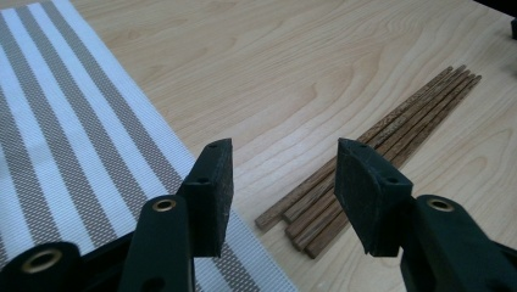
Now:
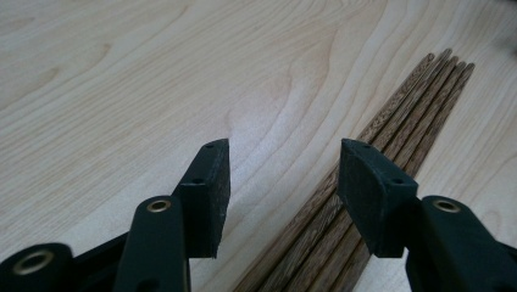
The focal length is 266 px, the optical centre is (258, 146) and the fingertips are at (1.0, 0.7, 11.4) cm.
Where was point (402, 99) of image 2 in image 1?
[423, 94]
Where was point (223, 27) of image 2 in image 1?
[307, 36]
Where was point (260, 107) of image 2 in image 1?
[326, 94]
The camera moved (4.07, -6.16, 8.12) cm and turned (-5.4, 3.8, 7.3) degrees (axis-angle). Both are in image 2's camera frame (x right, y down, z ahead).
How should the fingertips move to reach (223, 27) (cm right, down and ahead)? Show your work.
Same point in image 1: (307, 36)
Lens distortion: small
Corrected for the turn = (307, 36) rotated by (5.4, -3.8, -7.3) degrees = (274, 2)
Shift in x = 274 − 223 = 51 px
Pixels from centre = 274 − 258 = 16 px
Depth = (focal length × move right − pixels from centre × move ahead) ÷ shift = (266 × 4.07 − 16 × 8.12) ÷ 51 = (1082.62 − 129.92) ÷ 51 = 952.7 ÷ 51 = 18.7 cm
Right of the camera = (x − centre x) × depth ÷ focal length = (223 − 258) × 18.7 ÷ 266 = -2.5 cm
Down from the camera = (y − centre y) × depth ÷ focal length = (27 − 146) × 18.7 ÷ 266 = -8.4 cm
Offset = (right, down, depth) − fingertips = (-2.5, -8.4, 18.7) − (1.0, 0.7, 11.4) = (-3.5, -9.1, 7.3) cm
Between the fingers? no
